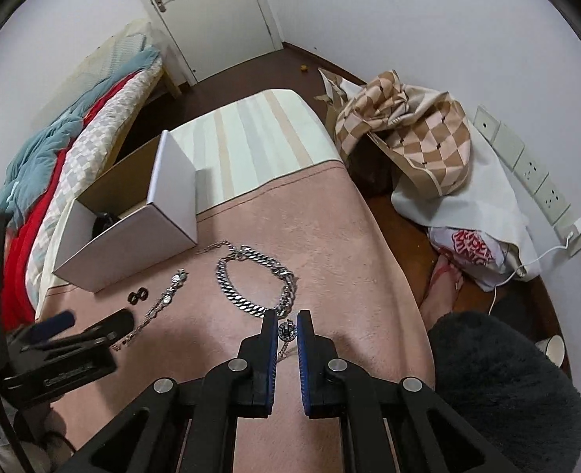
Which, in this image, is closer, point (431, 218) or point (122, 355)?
point (122, 355)

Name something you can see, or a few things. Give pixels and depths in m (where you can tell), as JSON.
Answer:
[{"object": "pink blanket", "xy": [328, 243], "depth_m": 0.189}, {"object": "chunky silver chain", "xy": [257, 279]}, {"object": "power strip", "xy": [533, 176]}, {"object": "striped mattress", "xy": [257, 141], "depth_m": 0.279}, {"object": "checkered bag", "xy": [407, 141], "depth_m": 0.571}, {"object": "thin silver bracelet", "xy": [162, 298]}]

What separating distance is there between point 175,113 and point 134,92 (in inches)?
26.45

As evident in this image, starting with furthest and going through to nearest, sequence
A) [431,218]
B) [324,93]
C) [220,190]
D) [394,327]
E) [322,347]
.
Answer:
[324,93]
[431,218]
[220,190]
[394,327]
[322,347]

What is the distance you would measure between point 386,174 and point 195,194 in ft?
1.80

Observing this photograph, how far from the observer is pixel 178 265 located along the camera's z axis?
0.704ft

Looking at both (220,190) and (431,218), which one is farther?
(431,218)

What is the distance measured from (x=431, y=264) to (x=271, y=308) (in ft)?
1.82

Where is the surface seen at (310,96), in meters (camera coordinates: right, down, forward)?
(0.108, -0.764, 1.165)

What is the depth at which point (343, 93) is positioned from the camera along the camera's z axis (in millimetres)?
713

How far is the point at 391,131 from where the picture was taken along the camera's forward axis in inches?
23.86

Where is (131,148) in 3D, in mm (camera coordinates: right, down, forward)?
(-1187, -692, 1463)

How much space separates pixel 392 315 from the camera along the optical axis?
153 millimetres

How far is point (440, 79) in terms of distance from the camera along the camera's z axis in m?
0.52

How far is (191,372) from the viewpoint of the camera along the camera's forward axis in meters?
0.16

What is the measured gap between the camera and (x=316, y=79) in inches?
49.85

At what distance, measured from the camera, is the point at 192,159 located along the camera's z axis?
301mm

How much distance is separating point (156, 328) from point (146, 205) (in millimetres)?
111
